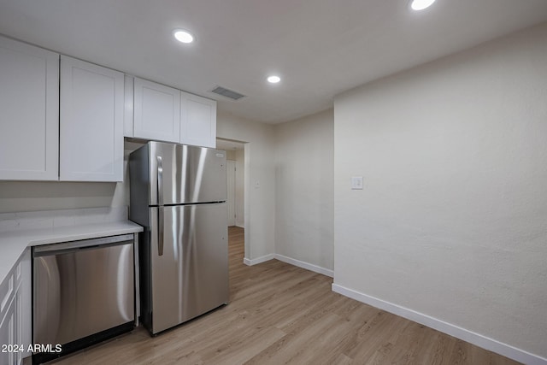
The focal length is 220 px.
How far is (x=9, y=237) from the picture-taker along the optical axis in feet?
5.61

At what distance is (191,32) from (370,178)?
2147 millimetres

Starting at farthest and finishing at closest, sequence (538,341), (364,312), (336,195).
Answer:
(336,195), (364,312), (538,341)

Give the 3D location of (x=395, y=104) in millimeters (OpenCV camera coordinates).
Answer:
(1253, -800, 2283)

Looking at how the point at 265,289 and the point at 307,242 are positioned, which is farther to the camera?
the point at 307,242

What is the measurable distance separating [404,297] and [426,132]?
1.64m

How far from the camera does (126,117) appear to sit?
7.25 ft

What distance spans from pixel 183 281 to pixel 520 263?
2766 mm

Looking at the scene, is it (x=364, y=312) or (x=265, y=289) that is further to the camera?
(x=265, y=289)

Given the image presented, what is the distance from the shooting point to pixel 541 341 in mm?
1572

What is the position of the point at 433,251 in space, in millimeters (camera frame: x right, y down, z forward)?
(1474, 637, 2041)

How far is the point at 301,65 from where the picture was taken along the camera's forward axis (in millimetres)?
2100

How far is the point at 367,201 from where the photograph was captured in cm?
247

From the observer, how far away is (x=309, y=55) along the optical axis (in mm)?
1951

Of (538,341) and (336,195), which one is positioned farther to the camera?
(336,195)

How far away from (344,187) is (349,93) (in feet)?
3.68

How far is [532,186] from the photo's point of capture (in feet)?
5.29

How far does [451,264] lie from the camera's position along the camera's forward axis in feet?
6.38

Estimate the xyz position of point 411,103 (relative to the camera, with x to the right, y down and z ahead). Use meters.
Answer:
(1.35, -0.77, 2.18)

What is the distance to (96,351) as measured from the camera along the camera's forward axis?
1.76 metres

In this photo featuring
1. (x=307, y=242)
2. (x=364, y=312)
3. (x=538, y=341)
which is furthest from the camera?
(x=307, y=242)

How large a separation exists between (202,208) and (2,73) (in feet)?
5.93

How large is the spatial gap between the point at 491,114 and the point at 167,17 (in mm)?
2523
